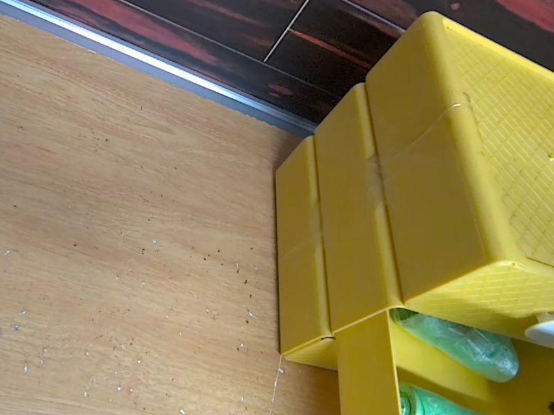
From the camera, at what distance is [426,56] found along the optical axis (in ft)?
1.137

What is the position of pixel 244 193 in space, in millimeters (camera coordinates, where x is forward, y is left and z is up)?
(492, 39, 14)

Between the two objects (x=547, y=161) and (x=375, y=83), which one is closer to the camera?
(x=547, y=161)

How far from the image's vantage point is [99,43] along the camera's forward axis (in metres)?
0.471

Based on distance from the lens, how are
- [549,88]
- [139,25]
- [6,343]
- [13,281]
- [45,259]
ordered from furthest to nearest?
[139,25]
[549,88]
[45,259]
[13,281]
[6,343]

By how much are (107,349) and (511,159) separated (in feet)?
1.022

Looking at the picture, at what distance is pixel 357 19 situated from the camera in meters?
0.484

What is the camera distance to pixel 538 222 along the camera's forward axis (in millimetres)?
300

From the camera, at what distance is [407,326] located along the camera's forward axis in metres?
0.385

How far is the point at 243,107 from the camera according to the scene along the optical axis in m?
0.558

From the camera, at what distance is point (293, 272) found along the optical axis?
1.393 feet

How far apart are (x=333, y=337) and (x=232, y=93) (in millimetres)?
315

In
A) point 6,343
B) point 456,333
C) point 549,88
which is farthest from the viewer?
point 549,88

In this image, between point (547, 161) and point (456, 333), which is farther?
point (456, 333)

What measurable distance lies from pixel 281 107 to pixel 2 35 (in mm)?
343

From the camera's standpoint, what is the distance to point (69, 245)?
353 mm

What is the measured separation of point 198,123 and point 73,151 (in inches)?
6.20

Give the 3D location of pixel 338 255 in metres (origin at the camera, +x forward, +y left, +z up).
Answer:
(0.368, -0.044, -0.036)

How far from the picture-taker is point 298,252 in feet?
1.393

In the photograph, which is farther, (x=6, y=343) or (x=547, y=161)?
(x=547, y=161)

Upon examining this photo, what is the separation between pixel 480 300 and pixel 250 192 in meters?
0.255

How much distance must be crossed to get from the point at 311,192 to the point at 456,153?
15.5 cm

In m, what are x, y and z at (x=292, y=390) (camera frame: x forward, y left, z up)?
(0.412, -0.010, -0.156)
